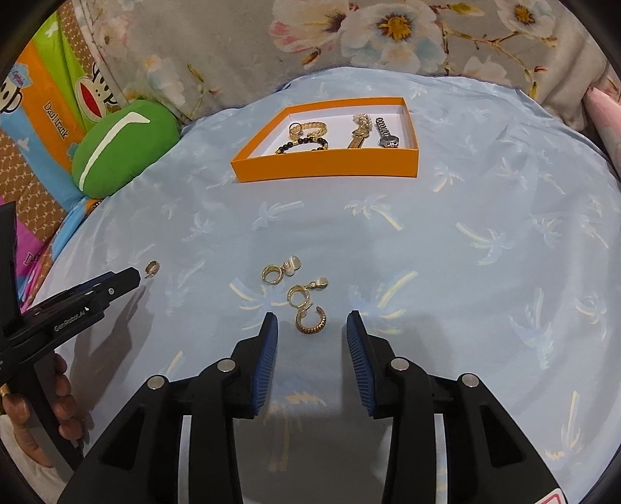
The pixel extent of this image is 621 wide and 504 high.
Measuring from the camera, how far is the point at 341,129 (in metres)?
0.32

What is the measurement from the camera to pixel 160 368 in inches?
5.32

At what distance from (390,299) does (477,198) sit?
137 mm

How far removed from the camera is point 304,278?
0.16 meters

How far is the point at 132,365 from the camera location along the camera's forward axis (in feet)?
0.46

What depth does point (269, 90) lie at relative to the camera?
1.562 feet

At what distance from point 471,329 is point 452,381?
0.192ft

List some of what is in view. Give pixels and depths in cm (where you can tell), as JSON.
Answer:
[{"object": "silver watch", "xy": [387, 133], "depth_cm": 27.4}, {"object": "textured gold hoop earring", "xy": [311, 321]}, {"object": "gold watch", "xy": [359, 133], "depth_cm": 28.6}, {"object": "dark beaded bracelet", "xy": [304, 144]}, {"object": "orange box", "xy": [326, 168], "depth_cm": 23.3}]

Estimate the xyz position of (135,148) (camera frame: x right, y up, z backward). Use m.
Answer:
(-0.461, 0.294, -0.450)

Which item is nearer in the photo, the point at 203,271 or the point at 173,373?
the point at 173,373

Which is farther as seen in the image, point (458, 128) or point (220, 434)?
point (458, 128)

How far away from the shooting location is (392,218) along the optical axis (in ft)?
0.60

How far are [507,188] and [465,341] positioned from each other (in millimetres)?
174

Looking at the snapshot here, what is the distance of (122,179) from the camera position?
455mm

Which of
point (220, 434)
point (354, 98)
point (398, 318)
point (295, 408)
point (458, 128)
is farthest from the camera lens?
point (354, 98)

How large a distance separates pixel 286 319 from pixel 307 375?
0.128 feet

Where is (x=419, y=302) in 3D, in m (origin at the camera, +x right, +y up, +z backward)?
(0.064, -0.025, -0.132)

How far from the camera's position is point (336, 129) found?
1.053ft
